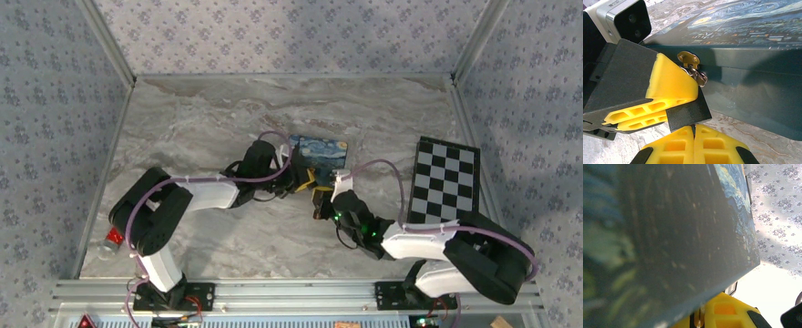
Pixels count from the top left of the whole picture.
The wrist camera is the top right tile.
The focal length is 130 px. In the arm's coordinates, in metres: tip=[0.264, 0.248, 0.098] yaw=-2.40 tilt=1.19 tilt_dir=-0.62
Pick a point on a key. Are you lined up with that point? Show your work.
Key: pixel (689, 111)
Going straight down, the gripper lands at: (694, 132)
Offset right in the image ≈ 0.002 m
Offset up in the image ≈ 0.011 m
Image right, in the arm's axes = (cos(yaw), sin(yaw)) = (cos(-2.40), sin(-2.40)) = (-0.737, -0.675)
Image up, in the arm's axes = (-sin(yaw), cos(yaw)) = (0.675, -0.737)
Move = offset right * image right + offset up * image up = 0.002 * (-0.737, -0.675) + 0.011 * (0.675, -0.737) = (0.006, -0.009) m
New position = tip + move = (0.264, 0.248) + (0.006, -0.009) = (0.270, 0.239) m
Distance to move = sqrt(0.006^2 + (-0.009)^2) = 0.011 m
Lined up (within 0.02 m)? 0.011 < 0.02, so yes
